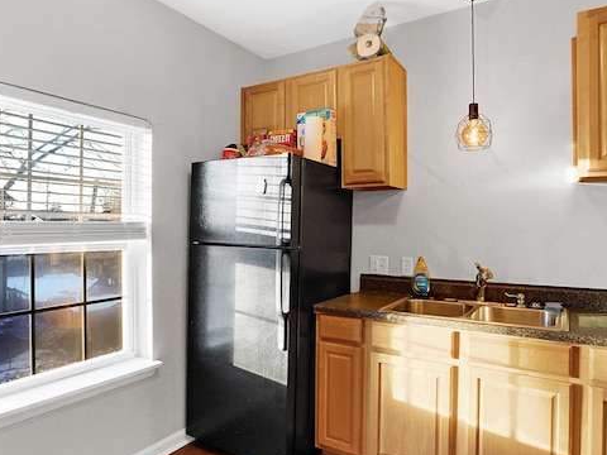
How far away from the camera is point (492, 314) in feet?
7.75

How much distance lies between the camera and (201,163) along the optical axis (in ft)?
8.19

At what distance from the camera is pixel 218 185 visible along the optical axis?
7.94 ft

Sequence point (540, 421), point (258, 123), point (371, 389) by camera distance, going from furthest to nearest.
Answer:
point (258, 123)
point (371, 389)
point (540, 421)

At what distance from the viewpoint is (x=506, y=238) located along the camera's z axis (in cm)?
246

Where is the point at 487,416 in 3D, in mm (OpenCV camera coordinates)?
(815, 840, 1933)

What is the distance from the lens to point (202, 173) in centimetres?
249

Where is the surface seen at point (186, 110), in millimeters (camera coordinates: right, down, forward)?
(-715, -712, 2595)

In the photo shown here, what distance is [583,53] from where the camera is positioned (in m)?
2.00

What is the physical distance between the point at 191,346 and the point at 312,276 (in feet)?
2.85

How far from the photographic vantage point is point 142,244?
7.82 feet

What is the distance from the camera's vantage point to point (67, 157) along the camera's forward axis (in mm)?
2030

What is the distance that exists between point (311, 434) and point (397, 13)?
8.28 feet

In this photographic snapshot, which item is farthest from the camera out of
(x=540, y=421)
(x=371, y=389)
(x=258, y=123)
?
(x=258, y=123)

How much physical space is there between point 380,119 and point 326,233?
725 millimetres

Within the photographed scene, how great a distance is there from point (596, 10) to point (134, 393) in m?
2.90

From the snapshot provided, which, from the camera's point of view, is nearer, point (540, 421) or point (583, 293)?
point (540, 421)

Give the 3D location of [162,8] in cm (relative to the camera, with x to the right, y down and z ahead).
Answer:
(-81, -126, 245)

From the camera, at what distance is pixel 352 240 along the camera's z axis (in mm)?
2918

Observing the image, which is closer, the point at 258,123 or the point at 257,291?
the point at 257,291

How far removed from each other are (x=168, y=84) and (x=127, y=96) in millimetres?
318

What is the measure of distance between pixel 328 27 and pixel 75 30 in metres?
1.52
